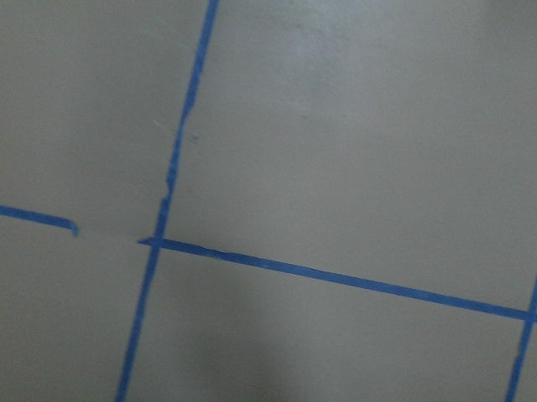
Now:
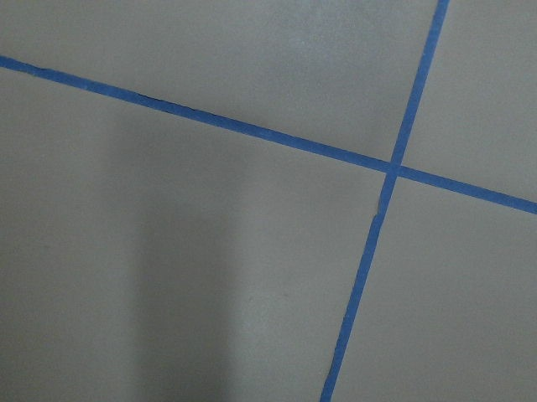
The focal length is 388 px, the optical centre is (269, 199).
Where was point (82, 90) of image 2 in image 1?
[263, 269]
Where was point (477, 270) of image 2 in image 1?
out of view
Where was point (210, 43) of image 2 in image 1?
[372, 222]
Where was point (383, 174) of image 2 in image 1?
[522, 321]
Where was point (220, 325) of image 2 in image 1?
out of view
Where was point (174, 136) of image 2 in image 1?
[345, 303]
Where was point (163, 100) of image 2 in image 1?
[334, 273]
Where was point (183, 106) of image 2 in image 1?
[352, 277]
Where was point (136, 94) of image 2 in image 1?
[310, 269]
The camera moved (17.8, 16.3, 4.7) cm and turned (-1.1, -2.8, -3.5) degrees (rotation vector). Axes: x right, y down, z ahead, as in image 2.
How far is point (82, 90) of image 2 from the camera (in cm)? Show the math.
Same point in image 1: (263, 269)
Lens distortion: small
Without the rotation = (263, 269) rotated by (1.1, 2.8, 3.5) degrees = (278, 261)
Parallax in x = 278 − 82 = 196 px
Pixels from centre = 278 − 269 = 9 px
Depth = (focal length × move right − pixels from centre × move ahead) ÷ parallax = (388 × 17.8 − 9 × 4.7) ÷ 196 = (6906.4 − 42.3) ÷ 196 = 6864.1 ÷ 196 = 35.0 cm
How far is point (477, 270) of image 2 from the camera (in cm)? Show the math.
Same point in image 1: out of view, so can't triangulate
Estimated depth ≈ 35.9 cm
